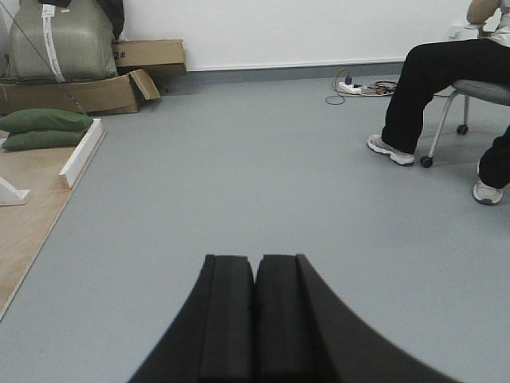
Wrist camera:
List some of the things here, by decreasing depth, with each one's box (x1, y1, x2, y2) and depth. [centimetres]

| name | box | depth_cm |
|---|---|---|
| white power strip | [337, 81, 362, 95] | 298.8 |
| black cable | [325, 68, 449, 105] | 295.8 |
| cardboard box | [112, 39, 187, 77] | 277.3 |
| cardboard box | [0, 69, 160, 114] | 260.4 |
| green sandbag | [2, 129, 87, 151] | 217.5 |
| green sandbag | [0, 109, 93, 133] | 215.4 |
| white shoe | [367, 134, 414, 166] | 215.4 |
| white shoe | [473, 180, 503, 205] | 170.4 |
| gray chair | [420, 25, 510, 168] | 168.9 |
| wooden board | [0, 120, 105, 320] | 159.9 |

